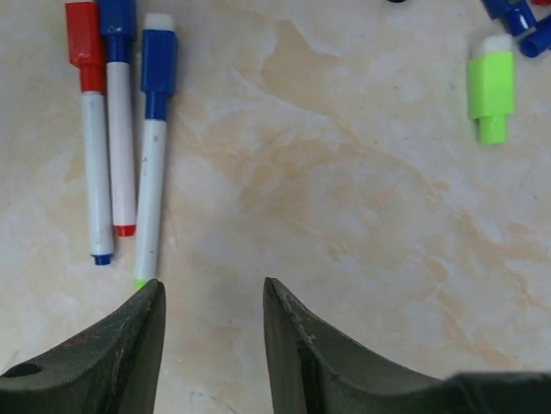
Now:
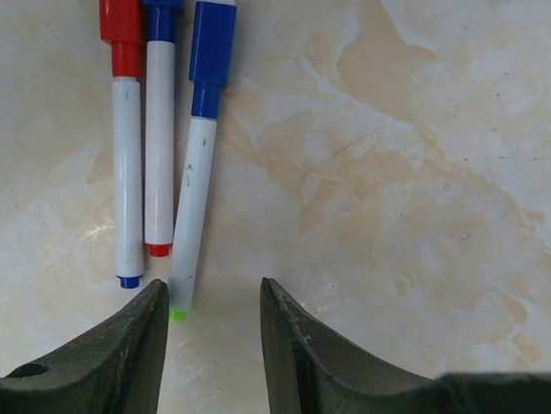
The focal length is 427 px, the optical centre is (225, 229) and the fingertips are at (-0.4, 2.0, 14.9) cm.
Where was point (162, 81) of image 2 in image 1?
[120, 93]
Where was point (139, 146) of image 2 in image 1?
[105, 146]
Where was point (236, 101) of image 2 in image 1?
[182, 106]
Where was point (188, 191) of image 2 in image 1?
[145, 180]
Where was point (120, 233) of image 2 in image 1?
[92, 218]
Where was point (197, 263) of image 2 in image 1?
[158, 240]
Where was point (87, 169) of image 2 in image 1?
[64, 169]
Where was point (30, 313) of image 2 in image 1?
[21, 295]
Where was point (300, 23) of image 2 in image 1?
[228, 41]
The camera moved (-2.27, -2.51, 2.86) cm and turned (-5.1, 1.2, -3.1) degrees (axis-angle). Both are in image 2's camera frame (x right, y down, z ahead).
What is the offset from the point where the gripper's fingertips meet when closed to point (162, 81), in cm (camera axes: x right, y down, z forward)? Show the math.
Match in image 1: (120, 93)
Lens distortion: small
Corrected for the turn = (120, 93) rotated by (5.1, -1.2, 3.1) degrees = (116, 43)
Shift in x = 116 − 162 = -46 px
Pixels from centre = 116 − 225 = -109 px
Depth = (focal length × move right − pixels from centre × move ahead) ÷ shift = (427 × (-2.27) − (-109) × 2.86) ÷ (-46) = (-969.29 − (-311.74)) ÷ (-46) = -657.55 ÷ (-46) = 14.3 cm
Right of the camera = (x − centre x) × depth ÷ focal length = (162 − 225) × 14.3 ÷ 427 = -2.1 cm
Down from the camera = (y − centre y) × depth ÷ focal length = (81 − 229) × 14.3 ÷ 427 = -5.0 cm
From the fingertips = (right, down, depth) − fingertips = (-2.1, -5.0, 14.3) − (-0.4, 2.0, 14.9) = (-1.7, -7.0, -0.6) cm
Between the fingers? no
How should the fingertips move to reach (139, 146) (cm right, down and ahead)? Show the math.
Match in image 1: (105, 146)
Lens distortion: small
Corrected for the turn = (105, 146) rotated by (5.1, -1.2, 3.1) degrees = (98, 98)
Shift in y = 98 − 146 = -48 px
Pixels from centre = 98 − 229 = -131 px
Depth = (focal length × move down − pixels from centre × move ahead) ÷ shift = (427 × (-2.51) − (-131) × 2.86) ÷ (-48) = (-1071.77 − (-374.66)) ÷ (-48) = -697.11 ÷ (-48) = 14.5 cm
Right of the camera = (x − centre x) × depth ÷ focal length = (139 − 225) × 14.5 ÷ 427 = -2.9 cm
Down from the camera = (y − centre y) × depth ÷ focal length = (146 − 229) × 14.5 ÷ 427 = -2.8 cm
From the fingertips = (right, down, depth) − fingertips = (-2.9, -2.8, 14.5) − (-0.4, 2.0, 14.9) = (-2.5, -4.8, -0.4) cm
Between the fingers? no
